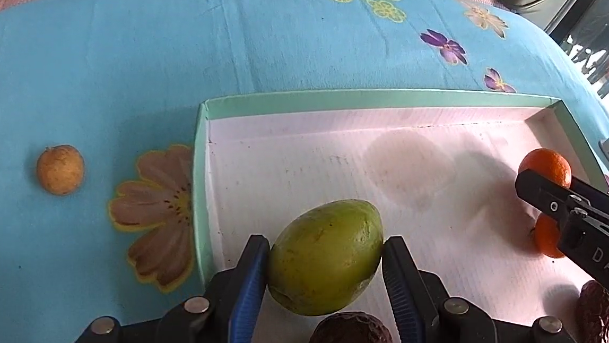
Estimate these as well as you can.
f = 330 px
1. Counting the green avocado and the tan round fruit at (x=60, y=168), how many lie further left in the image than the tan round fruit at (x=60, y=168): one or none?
None.
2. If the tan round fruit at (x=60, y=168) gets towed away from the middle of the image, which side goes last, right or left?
Right.
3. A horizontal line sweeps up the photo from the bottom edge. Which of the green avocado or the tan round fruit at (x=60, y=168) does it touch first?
The green avocado.
